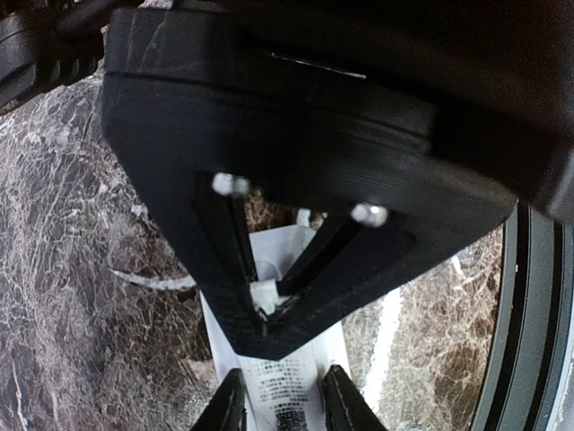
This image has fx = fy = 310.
Operator: Depth estimate for the spot at pixel 34,210, please. Roughly is fine.
Robot: 137 mm
Operator: Compute the depth of the spot at pixel 328,121 in camera coordinates. Roughly is fine.
Robot: 34 mm
Operator: Is the spot at pixel 134,306 less than 70 mm out from the lens? True or false?
Robot: false
Operator: Give the depth of the spot at pixel 320,380 relative to the camera. Roughly is fine.
Robot: 89 mm
Operator: Identify the one closer to the camera: the spot at pixel 56,166 or the spot at pixel 372,305.
Robot: the spot at pixel 372,305
Operator: Estimate the distance from the camera to the spot at pixel 180,268. Roughly is fine.
Robot: 127 mm
